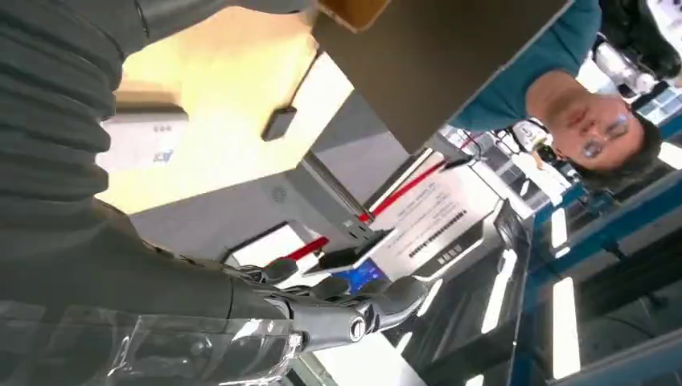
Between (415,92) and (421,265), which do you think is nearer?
(415,92)

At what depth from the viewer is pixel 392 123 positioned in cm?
41.6

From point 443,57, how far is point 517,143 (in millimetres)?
4320

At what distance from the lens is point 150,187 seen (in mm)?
522

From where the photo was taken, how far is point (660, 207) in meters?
3.30

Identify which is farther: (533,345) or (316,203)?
(533,345)

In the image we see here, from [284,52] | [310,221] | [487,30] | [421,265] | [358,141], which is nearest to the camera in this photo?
[487,30]

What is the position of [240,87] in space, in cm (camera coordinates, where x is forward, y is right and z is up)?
(49.2, -14.4, 15.3)

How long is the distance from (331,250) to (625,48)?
1672 millimetres

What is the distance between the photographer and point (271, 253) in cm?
380.5

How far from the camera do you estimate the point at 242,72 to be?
471 millimetres

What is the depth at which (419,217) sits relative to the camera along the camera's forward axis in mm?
6712

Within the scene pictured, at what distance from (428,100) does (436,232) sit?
6.47 m

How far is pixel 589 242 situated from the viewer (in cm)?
367.0

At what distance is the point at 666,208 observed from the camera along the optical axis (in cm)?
328.4

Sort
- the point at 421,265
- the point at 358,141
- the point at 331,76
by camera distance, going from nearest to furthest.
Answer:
the point at 331,76 < the point at 358,141 < the point at 421,265

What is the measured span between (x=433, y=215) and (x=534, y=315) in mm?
3237

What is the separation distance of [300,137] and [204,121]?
29.7 centimetres

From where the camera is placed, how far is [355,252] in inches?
62.51

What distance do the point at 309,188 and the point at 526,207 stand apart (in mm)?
5122

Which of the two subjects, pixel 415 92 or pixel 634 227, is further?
pixel 634 227

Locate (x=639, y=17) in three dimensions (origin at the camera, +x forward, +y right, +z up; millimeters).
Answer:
(1476, 1271, 762)

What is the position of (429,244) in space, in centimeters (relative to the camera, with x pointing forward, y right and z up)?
(664.5, 167.8, -94.0)
